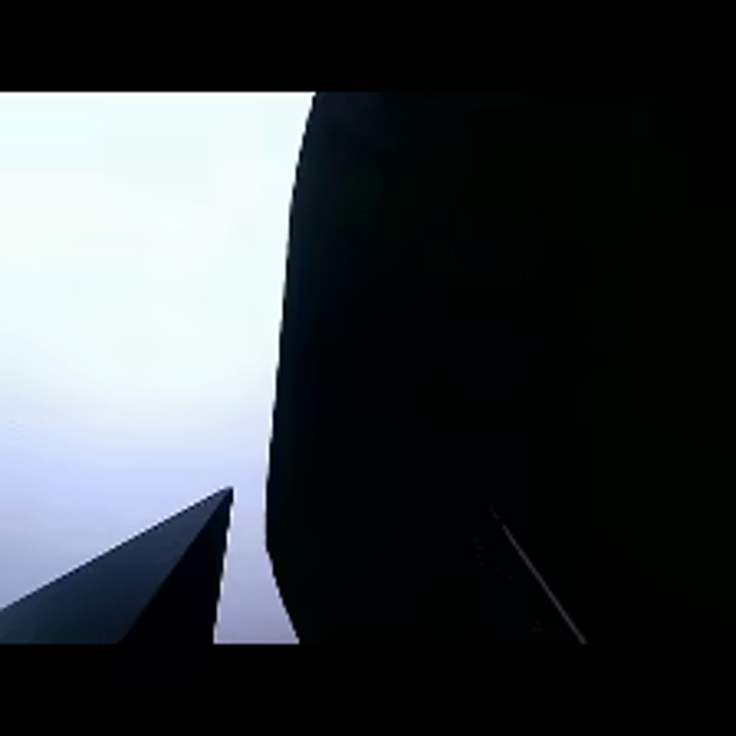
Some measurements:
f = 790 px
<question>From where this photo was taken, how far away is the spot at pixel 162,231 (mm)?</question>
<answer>251</answer>
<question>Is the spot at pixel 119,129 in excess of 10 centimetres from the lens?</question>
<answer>yes</answer>
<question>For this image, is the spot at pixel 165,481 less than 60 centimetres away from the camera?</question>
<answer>yes</answer>
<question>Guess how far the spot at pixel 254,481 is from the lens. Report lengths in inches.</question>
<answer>11.5</answer>
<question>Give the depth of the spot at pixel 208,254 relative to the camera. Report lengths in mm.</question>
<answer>258</answer>
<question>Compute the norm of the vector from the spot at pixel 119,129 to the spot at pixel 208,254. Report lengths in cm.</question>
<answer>4.6</answer>
